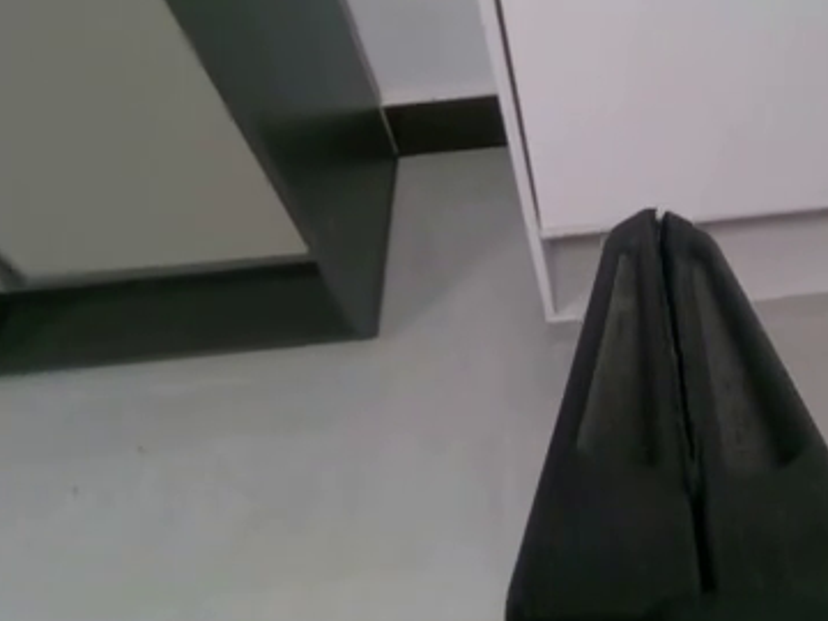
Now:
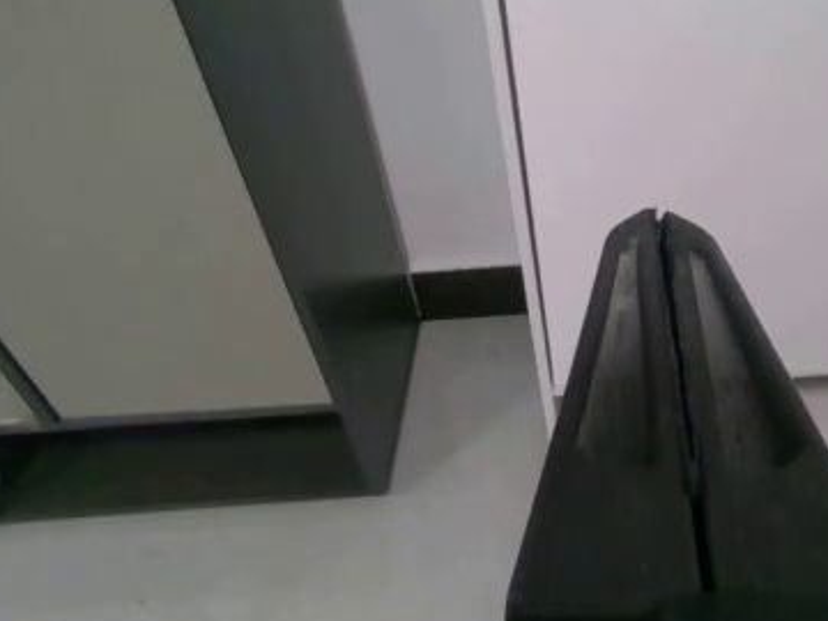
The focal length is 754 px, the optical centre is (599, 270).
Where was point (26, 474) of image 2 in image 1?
[5, 331]
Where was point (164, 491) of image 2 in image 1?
[149, 343]
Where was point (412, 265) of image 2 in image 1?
[384, 98]
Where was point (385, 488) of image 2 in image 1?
[374, 331]
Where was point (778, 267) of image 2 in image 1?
[782, 97]
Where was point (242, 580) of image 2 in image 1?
[239, 427]
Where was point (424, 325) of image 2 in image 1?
[402, 161]
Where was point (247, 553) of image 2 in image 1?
[241, 401]
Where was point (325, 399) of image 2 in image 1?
[300, 248]
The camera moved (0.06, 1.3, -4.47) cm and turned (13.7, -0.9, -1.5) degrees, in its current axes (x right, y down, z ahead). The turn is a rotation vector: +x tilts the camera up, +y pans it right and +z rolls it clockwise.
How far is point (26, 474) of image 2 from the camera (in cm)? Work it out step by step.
Match in image 1: (5, 331)
Lens distortion: too large to triangulate
Depth by eye ≈ 80.1 cm
